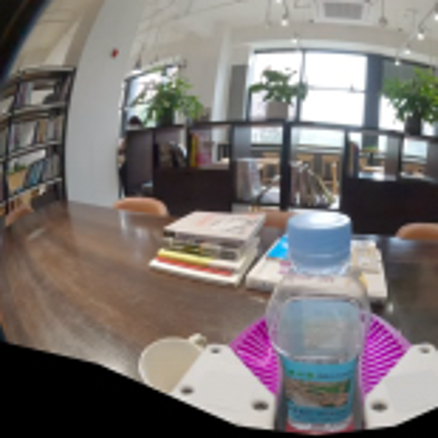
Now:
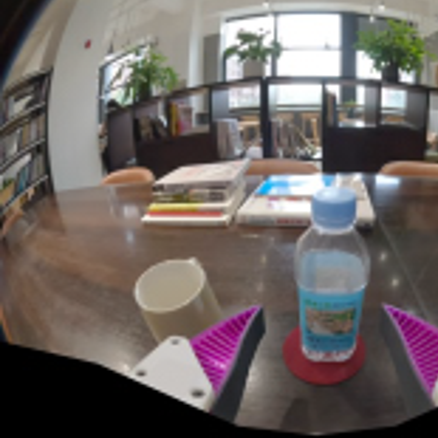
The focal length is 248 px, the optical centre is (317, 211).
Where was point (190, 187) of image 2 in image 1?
[202, 240]
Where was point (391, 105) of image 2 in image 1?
[412, 153]
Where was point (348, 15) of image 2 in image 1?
[374, 58]
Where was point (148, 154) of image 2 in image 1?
[165, 182]
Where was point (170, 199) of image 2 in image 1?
[181, 247]
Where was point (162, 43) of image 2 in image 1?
[190, 66]
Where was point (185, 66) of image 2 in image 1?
[210, 94]
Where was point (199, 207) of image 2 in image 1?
[209, 263]
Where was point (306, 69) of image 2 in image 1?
[330, 110]
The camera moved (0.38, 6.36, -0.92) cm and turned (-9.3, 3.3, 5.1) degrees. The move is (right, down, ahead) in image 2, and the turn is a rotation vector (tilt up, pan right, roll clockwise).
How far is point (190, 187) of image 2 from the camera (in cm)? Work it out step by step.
In image 1: (202, 240)
Lens distortion: too large to triangulate
Estimated depth ≈ 53.2 cm
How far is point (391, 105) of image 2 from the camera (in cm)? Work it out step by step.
In image 1: (412, 153)
Lens distortion: too large to triangulate
Estimated depth ≈ 508.6 cm
